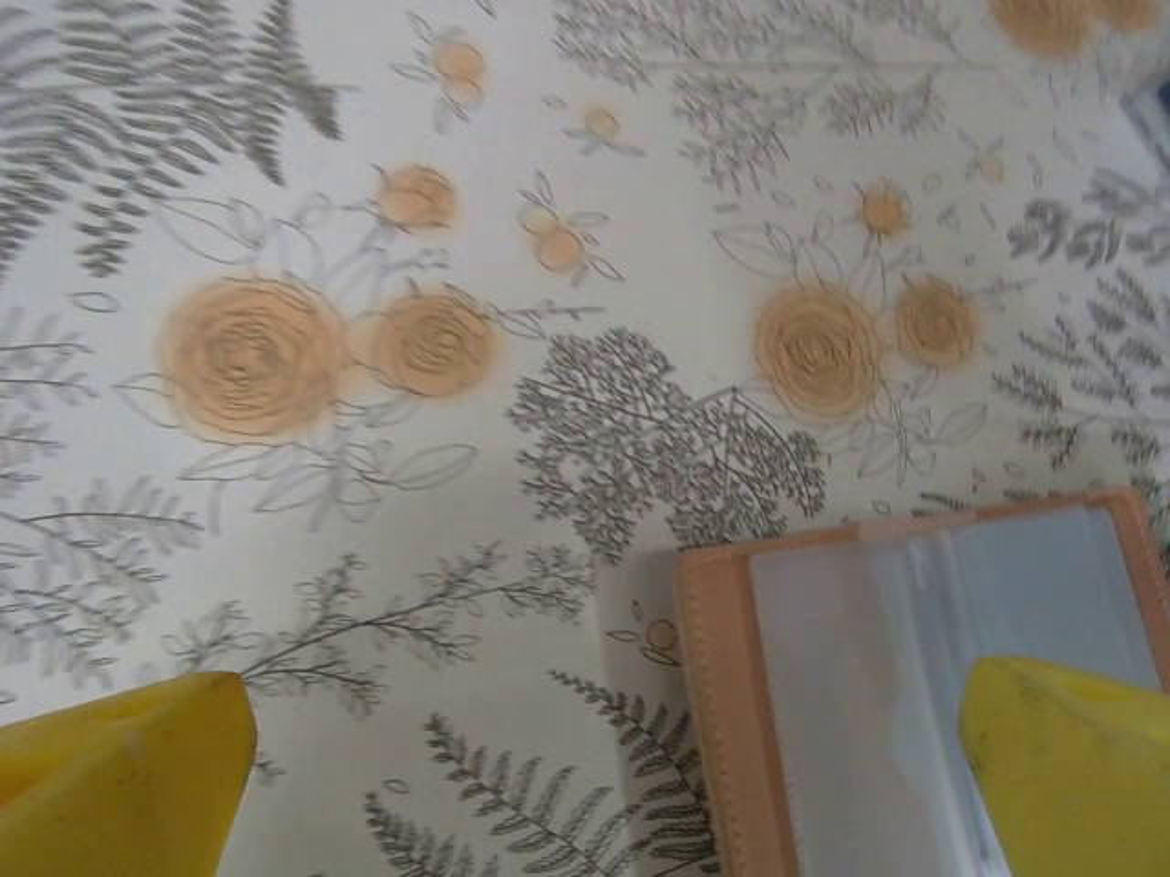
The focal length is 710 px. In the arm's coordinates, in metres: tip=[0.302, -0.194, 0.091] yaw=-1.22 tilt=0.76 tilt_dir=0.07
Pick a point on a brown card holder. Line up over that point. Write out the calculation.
Brown card holder: pixel (717, 602)
Going straight down, the gripper lands at: (519, 675)
Offset right in the image ≈ 0.049 m
Offset up in the image ≈ 0.016 m
Image right, in the arm's axes = (cos(yaw), sin(yaw)) = (cos(-1.22), sin(-1.22)) = (0.344, -0.939)
Image up, in the arm's axes = (-sin(yaw), cos(yaw)) = (0.939, 0.344)
Move = offset right * image right + offset up * image up = 0.049 * (0.344, -0.939) + 0.016 * (0.939, 0.344) = (0.032, -0.041) m
Goal = tip + move = (0.302, -0.194) + (0.032, -0.041) = (0.334, -0.235) m
Distance to move = sqrt(0.032^2 + (-0.041)^2) = 0.052 m
Lined up to begin with (within 0.02 m)? 0.052 >= 0.02, so no
